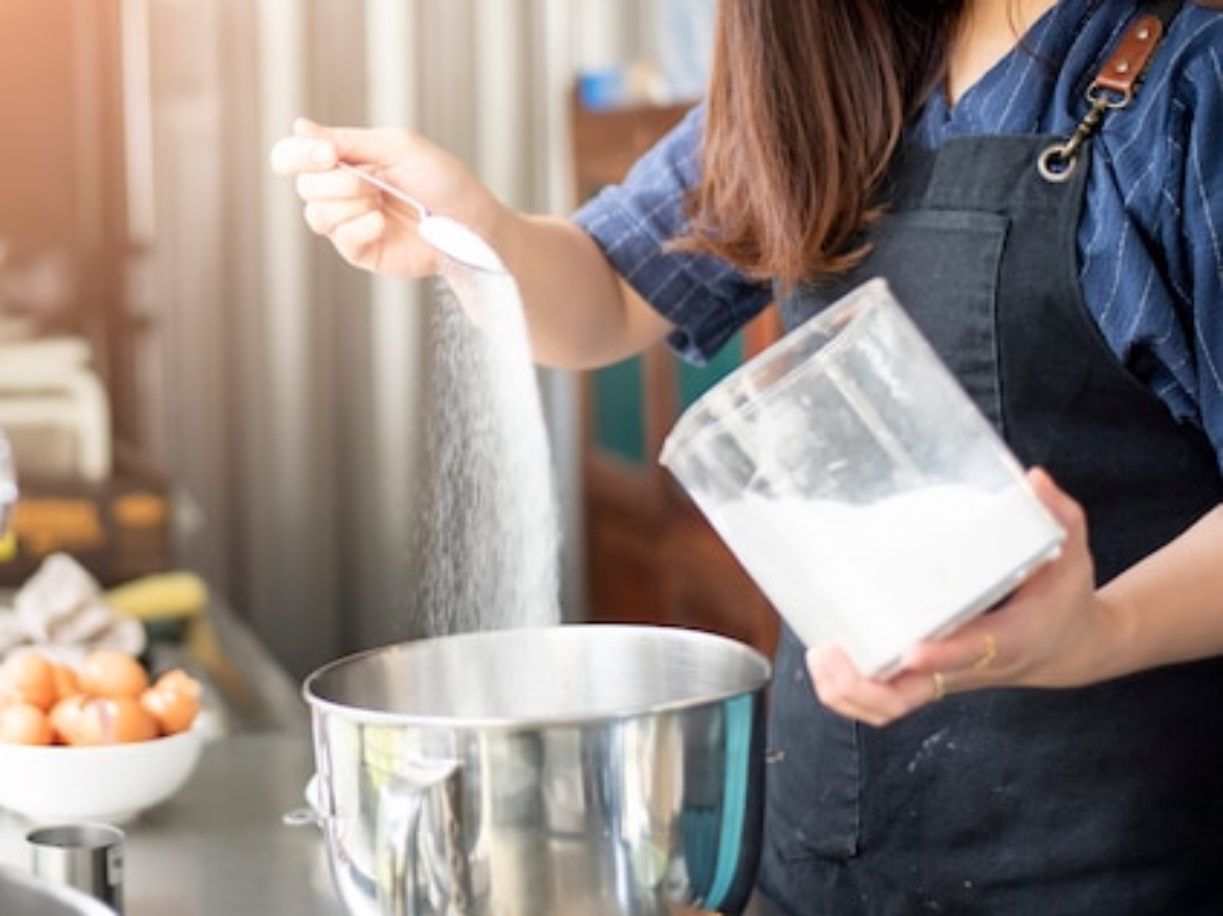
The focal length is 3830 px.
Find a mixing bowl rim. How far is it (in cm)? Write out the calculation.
Position in the image: (539, 720)
Edges: (302, 692), (770, 668)
Span in pixels = sqrt((770 - 302)^2 + (692 - 668)^2) = 469 px
Real span: about 25.5 cm
Depth = focal length * real span / span in pixels = 3830 * 25.5 / 469 = 208.2 cm
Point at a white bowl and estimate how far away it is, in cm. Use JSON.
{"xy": [79, 775], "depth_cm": 255.0}
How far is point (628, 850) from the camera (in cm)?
201.9
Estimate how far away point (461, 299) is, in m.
2.43
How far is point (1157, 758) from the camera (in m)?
2.38
